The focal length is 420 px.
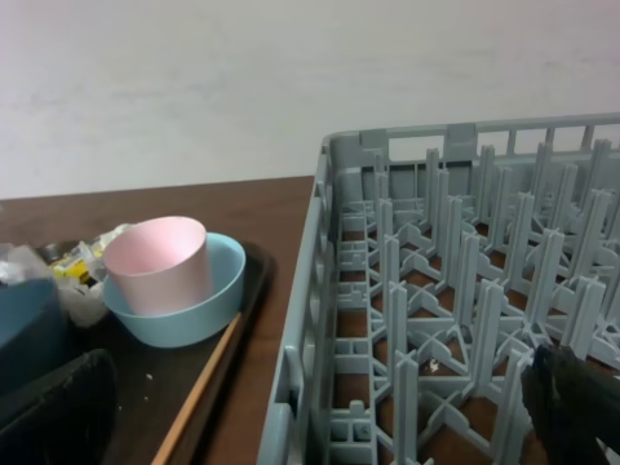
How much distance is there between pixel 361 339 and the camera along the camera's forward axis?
1.005 ft

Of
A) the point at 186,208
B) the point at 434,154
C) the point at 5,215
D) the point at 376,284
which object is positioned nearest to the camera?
the point at 376,284

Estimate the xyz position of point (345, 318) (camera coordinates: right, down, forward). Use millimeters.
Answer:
(29, 70, 344)

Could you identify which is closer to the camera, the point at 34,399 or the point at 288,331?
the point at 34,399

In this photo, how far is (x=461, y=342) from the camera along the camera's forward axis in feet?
0.973

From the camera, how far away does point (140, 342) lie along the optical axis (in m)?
0.345

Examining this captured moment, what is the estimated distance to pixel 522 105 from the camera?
1.824 ft

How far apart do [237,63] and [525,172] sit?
0.380 m

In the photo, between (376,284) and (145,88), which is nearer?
(376,284)

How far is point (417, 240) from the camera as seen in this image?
416 millimetres

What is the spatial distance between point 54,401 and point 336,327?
26.5cm

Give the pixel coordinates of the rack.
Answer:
(487, 258)

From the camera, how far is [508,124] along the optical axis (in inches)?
16.54

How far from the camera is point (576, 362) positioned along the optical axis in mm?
82

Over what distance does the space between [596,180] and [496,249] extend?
0.360ft

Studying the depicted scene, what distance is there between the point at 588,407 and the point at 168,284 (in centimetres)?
26.0

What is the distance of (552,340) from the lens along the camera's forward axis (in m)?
0.290

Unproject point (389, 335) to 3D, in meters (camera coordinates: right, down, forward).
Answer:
(0.049, 0.064, 0.260)
